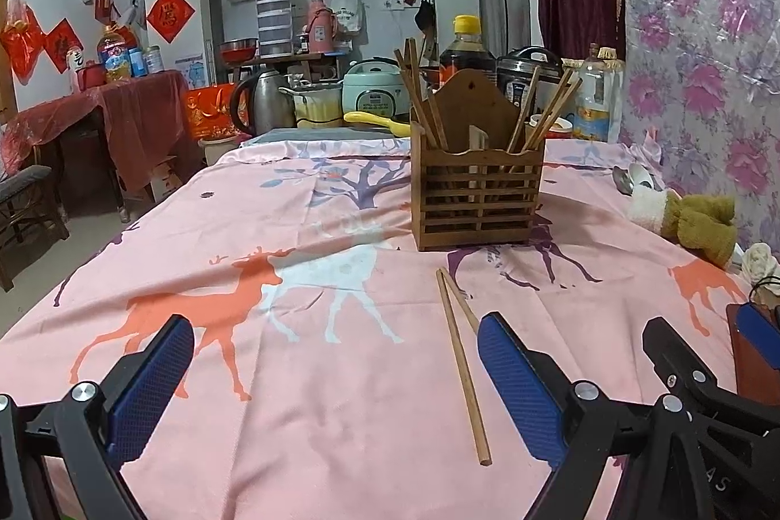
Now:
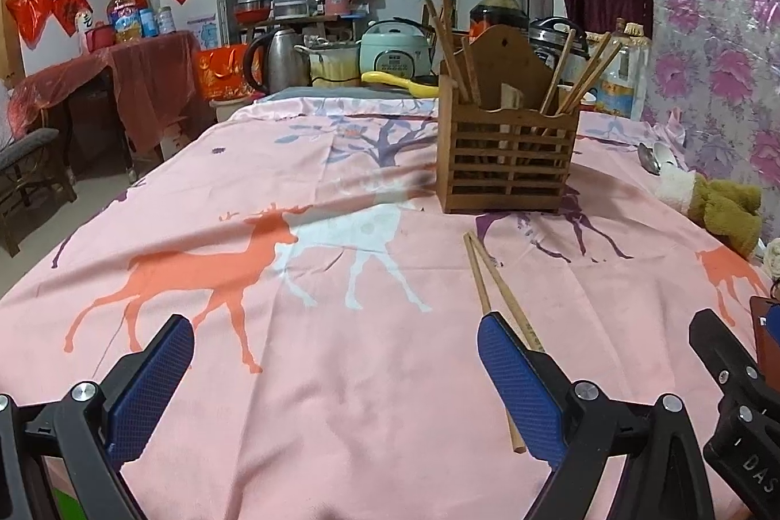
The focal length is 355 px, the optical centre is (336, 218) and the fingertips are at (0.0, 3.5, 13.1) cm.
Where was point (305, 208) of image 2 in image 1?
[288, 251]
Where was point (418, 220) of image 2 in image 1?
[394, 259]
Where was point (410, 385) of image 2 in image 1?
[384, 408]
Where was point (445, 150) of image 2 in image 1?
[417, 193]
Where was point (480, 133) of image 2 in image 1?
[449, 175]
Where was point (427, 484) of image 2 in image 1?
[400, 492]
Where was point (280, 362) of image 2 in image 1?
[267, 391]
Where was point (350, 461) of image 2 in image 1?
[330, 474]
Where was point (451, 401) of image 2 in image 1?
[422, 420]
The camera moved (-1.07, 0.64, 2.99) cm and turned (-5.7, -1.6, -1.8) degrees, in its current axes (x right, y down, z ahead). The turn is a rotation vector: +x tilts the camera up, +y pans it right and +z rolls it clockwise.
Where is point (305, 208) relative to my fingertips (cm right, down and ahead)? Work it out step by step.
In image 1: (288, 251)
Lens distortion: small
Without the rotation = (288, 251) rotated by (5.7, 1.6, 1.8) degrees = (298, 214)
Parallax in x = 298 - 305 = -7 px, too small to triangulate
Depth by eye ≈ 35.8 cm
Right of the camera = (x - centre x) · depth / focal length = (305 - 336) · 35.8 / 355 = -3.1 cm
Down from the camera = (y - centre y) · depth / focal length = (208 - 218) · 35.8 / 355 = -1.0 cm
Offset = (right, down, depth) - fingertips = (-3.1, -1.0, 35.8) - (0.0, 3.5, 13.1) = (-3.1, -4.5, 22.7) cm
Between the fingers? no
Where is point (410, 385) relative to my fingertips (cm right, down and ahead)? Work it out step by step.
In image 1: (384, 408)
Lens distortion: too large to triangulate
Depth by eye ≈ 19.7 cm
Right of the camera ≈ 4.5 cm
Down from the camera ≈ 10.3 cm
Offset = (right, down, depth) - fingertips = (4.5, 10.3, 19.7) - (0.0, 3.5, 13.1) = (4.5, 6.8, 6.6) cm
Between the fingers? no
